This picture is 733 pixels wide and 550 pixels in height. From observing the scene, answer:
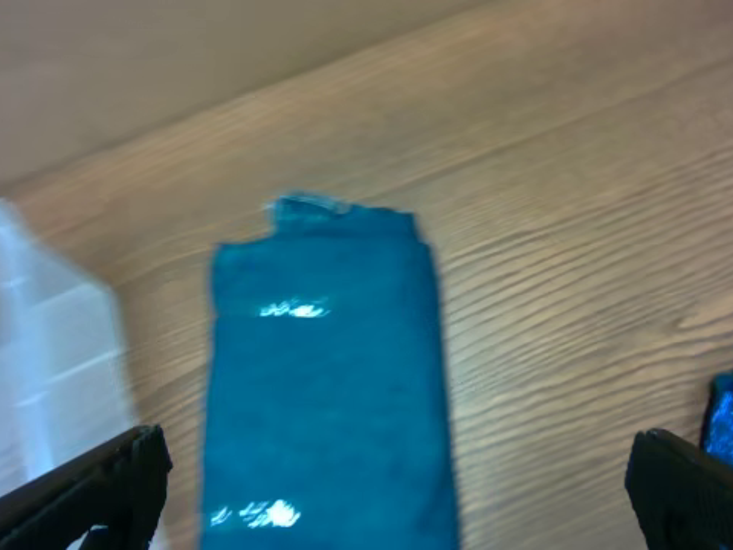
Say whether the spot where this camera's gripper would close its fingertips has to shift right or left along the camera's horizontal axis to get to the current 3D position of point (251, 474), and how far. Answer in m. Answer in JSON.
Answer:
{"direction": "left", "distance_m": 0.085}

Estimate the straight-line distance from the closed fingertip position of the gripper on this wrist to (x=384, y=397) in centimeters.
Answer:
26.5

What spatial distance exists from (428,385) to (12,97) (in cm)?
44.0

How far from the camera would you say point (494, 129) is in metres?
0.462

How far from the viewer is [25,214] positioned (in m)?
0.515

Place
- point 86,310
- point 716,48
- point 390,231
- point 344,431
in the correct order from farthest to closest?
point 716,48 > point 86,310 > point 390,231 > point 344,431

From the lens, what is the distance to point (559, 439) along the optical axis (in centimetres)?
37.0

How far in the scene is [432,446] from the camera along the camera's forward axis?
349mm

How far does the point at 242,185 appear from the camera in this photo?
0.486 meters

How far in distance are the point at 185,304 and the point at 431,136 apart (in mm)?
275

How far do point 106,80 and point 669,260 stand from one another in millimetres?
527

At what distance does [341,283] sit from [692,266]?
29.1 centimetres

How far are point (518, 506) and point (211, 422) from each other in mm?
234

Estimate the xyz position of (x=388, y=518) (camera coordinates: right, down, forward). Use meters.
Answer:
(0.015, 0.164, 0.333)

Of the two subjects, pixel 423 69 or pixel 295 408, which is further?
pixel 423 69

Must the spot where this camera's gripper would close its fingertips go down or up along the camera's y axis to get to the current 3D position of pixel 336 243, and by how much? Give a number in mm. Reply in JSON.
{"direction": "up", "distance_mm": 58}

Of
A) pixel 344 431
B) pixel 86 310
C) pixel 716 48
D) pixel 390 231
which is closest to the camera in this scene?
pixel 344 431

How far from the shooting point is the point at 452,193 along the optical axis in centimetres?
44.8

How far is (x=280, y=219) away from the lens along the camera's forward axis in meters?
0.390

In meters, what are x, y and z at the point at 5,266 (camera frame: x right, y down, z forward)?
(-0.234, -0.006, 0.334)

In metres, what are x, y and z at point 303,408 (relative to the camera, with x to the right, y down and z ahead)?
(-0.044, 0.095, 0.355)

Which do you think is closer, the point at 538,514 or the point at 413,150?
the point at 538,514

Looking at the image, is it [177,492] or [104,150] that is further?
[104,150]

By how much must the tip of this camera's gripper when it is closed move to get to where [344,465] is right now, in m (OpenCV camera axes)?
(-0.021, 0.097, 0.249)

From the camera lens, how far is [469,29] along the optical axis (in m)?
0.502

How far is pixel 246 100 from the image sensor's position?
0.517 m

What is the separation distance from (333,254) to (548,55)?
0.307m
